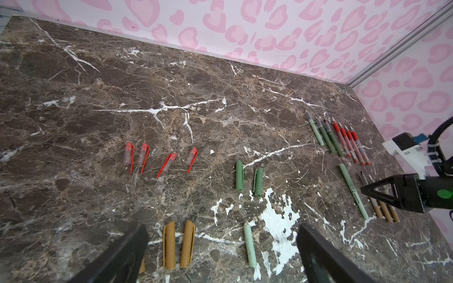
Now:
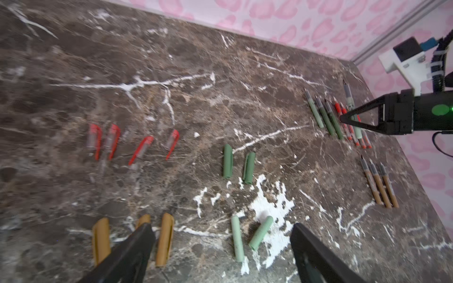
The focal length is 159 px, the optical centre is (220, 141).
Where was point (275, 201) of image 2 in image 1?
[282, 212]
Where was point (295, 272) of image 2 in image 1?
[303, 280]
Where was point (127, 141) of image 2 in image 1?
[155, 157]
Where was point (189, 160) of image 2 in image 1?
[206, 174]
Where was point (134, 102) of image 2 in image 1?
[160, 124]
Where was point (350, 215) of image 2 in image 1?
[353, 228]
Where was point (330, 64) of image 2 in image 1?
[328, 87]
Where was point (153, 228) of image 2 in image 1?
[177, 233]
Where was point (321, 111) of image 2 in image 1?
[321, 130]
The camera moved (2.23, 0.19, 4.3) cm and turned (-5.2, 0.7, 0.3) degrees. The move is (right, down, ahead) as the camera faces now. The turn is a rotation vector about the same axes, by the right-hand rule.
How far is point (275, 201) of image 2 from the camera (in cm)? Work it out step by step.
Same point in image 1: (282, 212)
Lens distortion: small
Without the rotation = (282, 212) rotated by (5.2, -0.7, -0.3) degrees = (278, 195)
Disparity in y = 195 - 201 = -6 px, too small to triangulate
Estimated depth ≈ 30.4 cm
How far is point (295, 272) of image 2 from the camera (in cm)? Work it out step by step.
Same point in image 1: (303, 280)
Lens distortion: small, but non-square pixels can throw off triangulation
Estimated depth ≈ 27.1 cm
